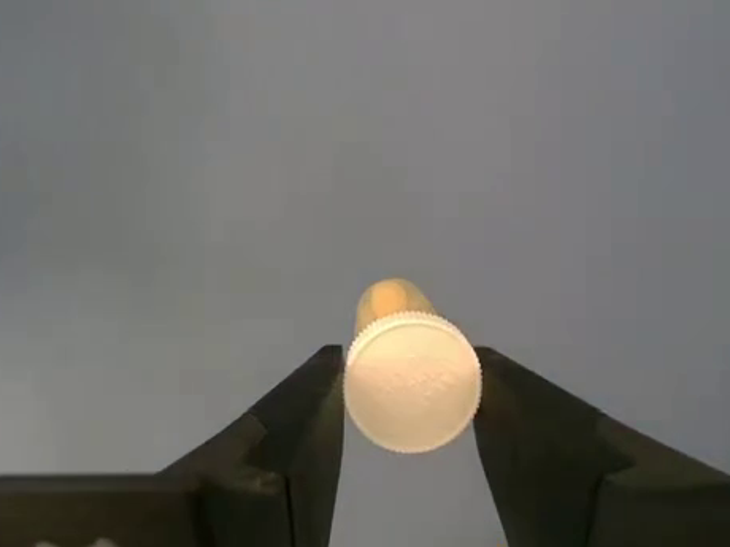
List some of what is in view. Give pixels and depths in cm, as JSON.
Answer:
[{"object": "small medicine bottle", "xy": [407, 378], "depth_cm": 9.5}]

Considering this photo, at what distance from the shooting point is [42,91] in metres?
0.257

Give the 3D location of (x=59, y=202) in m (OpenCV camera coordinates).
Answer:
(-0.162, -0.038, 0.270)

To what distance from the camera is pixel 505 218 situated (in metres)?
0.273

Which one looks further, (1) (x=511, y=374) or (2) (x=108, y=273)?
(2) (x=108, y=273)

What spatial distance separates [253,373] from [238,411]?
26 mm

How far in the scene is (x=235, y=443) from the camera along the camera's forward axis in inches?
2.55

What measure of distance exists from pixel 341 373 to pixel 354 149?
19.1cm

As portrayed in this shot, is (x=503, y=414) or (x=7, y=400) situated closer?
(x=503, y=414)

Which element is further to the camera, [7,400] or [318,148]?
[7,400]

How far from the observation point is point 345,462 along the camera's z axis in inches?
12.02

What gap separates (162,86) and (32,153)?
0.256 feet

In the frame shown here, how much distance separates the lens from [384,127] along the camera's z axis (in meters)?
0.262

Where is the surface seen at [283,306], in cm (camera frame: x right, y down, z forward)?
(-4.5, 1.8, 28.4)

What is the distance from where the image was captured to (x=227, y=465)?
59 mm

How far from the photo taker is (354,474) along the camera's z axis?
12.11 inches

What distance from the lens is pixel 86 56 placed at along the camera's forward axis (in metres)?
0.254

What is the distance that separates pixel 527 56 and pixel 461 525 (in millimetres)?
272
